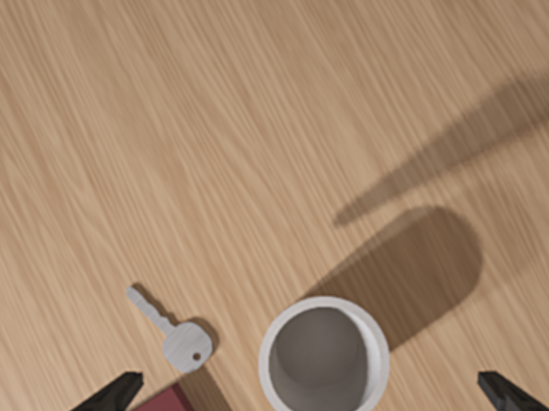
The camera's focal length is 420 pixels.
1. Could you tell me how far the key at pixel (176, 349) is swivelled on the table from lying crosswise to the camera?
roughly 45 deg
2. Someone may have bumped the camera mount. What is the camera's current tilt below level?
roughly 79 deg
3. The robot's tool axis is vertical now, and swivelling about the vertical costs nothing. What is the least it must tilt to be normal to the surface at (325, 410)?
roughly 89 deg
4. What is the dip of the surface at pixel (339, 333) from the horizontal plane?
roughly 0 deg
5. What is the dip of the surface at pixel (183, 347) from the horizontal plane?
roughly 0 deg
